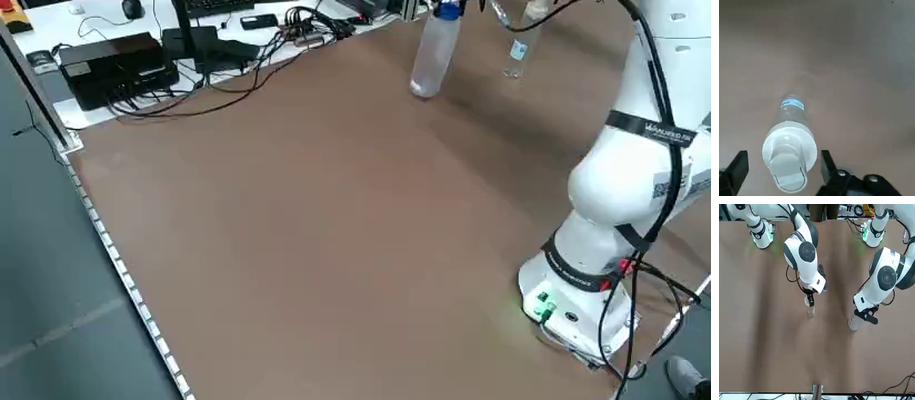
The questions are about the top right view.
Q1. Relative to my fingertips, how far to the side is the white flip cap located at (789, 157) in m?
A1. right by 0.005 m

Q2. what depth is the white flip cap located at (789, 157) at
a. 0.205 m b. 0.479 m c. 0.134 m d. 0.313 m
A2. c.

